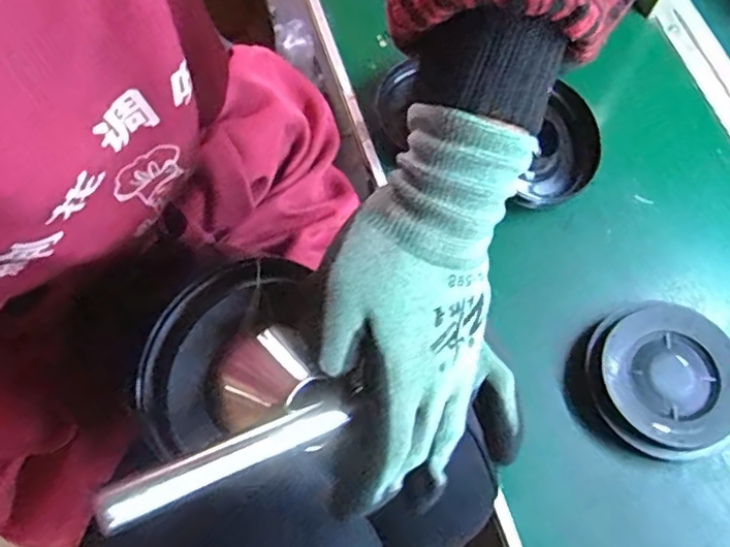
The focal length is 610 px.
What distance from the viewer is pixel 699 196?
56.6cm

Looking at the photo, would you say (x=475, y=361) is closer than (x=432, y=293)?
No

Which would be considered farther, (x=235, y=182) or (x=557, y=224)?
(x=557, y=224)

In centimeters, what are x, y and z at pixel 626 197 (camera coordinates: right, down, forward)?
(23.4, -6.8, 56.1)

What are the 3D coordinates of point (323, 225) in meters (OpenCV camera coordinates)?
(-0.032, -0.036, 0.463)

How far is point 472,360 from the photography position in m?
0.29

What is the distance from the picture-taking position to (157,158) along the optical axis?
0.28 m

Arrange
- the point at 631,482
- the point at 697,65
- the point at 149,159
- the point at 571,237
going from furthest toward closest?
1. the point at 697,65
2. the point at 571,237
3. the point at 631,482
4. the point at 149,159

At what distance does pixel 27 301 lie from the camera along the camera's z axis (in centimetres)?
39.8

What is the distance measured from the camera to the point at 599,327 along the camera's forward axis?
0.50 metres

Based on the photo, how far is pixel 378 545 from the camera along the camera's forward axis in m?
0.40

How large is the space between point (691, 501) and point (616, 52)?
1.391 ft

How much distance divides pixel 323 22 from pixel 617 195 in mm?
339

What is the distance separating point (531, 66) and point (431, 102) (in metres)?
0.04

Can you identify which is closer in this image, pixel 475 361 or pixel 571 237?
pixel 475 361

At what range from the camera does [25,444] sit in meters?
0.38

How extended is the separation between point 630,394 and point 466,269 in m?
0.28

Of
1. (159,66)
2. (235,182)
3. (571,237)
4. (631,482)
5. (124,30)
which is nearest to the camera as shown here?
(124,30)

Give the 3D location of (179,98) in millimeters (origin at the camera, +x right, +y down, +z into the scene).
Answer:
(-80, -75, 259)

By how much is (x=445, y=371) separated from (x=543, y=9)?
15.1cm

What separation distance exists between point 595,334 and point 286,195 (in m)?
0.27

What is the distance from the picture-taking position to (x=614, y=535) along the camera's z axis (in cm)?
45.7

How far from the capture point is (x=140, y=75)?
23.9cm
